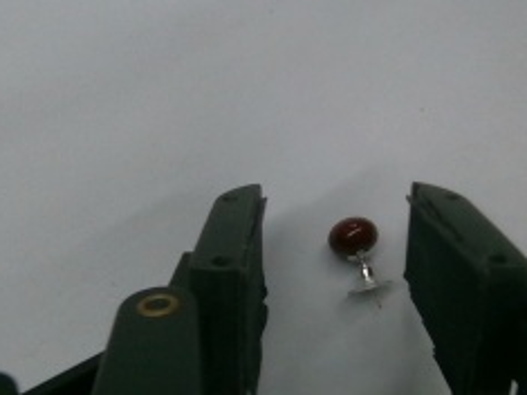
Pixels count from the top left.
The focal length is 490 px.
Question: Find the true width of the small reddish-brown round bead. Report lengths in millimetres. Answer in JSON.
Answer: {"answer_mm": 11}

